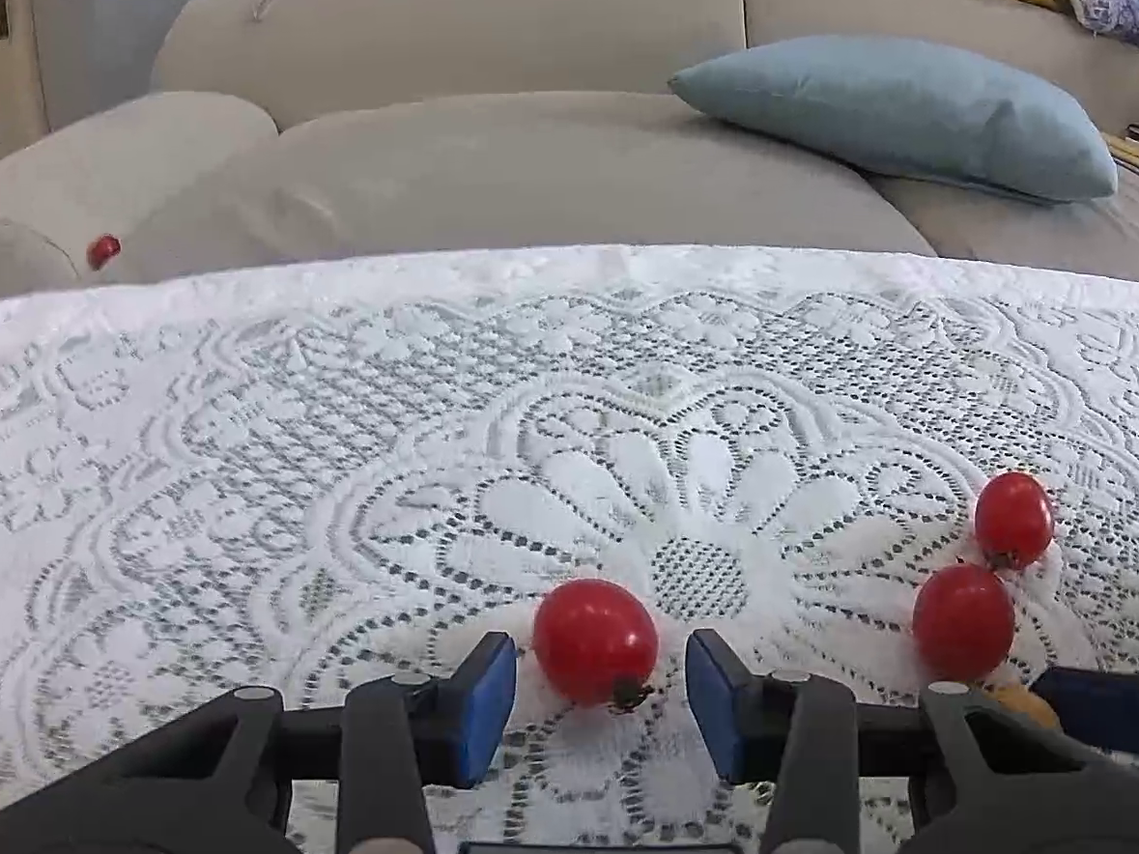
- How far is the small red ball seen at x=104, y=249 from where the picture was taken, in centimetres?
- 52.7 cm
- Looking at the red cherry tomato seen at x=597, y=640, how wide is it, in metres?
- 0.031 m
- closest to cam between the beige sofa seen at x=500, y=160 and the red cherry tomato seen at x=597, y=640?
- the red cherry tomato
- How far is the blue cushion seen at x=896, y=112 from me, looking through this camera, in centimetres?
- 57.3 cm
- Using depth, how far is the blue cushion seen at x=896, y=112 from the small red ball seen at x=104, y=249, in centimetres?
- 74.8 cm
